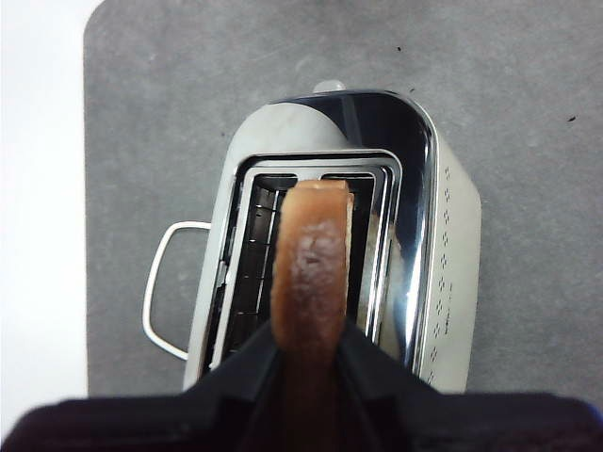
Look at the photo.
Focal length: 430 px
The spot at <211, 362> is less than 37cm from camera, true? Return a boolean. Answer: true
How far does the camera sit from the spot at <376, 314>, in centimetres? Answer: 22.6cm or so.
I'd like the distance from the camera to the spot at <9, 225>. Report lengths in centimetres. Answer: About 58.3cm from the camera.
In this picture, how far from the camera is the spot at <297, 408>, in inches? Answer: Around 3.9in.
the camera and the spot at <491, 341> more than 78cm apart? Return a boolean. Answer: false
